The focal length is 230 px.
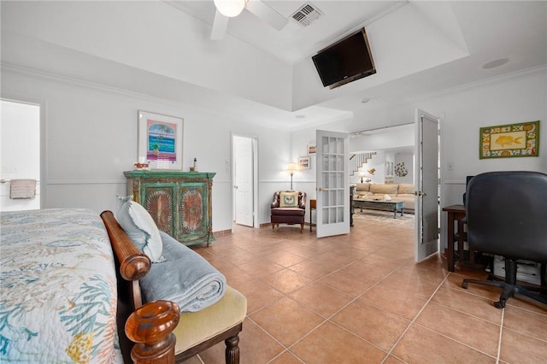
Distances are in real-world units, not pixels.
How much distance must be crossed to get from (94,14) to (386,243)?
4.86 meters

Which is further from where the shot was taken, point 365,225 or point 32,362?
point 365,225

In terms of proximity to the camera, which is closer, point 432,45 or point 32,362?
point 32,362

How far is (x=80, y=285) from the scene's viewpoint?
0.57m

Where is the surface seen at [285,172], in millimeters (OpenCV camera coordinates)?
(289, -246, 5664)

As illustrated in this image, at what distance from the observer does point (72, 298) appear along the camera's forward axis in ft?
1.76

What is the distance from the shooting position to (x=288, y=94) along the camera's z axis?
4.02m

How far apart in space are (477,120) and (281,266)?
330cm

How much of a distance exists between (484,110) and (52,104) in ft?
18.3

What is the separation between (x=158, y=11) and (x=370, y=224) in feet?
18.6

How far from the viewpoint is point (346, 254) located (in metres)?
3.32

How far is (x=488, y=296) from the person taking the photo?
2094 mm

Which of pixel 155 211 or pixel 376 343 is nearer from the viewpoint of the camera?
pixel 376 343

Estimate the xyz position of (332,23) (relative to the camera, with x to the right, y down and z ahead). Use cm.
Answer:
(74, -198, 282)

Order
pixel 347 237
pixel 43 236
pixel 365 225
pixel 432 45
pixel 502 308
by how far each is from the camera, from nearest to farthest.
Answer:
1. pixel 43 236
2. pixel 502 308
3. pixel 432 45
4. pixel 347 237
5. pixel 365 225

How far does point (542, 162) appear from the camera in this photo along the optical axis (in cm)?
268

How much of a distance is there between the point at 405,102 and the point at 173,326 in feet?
14.3

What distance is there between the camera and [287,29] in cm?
296

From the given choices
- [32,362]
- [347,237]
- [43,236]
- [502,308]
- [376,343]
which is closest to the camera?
[32,362]

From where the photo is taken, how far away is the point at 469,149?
315 cm

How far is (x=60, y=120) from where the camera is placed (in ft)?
9.41

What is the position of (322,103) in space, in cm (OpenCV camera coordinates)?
(83, -131, 380)

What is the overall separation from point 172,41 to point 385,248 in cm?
416
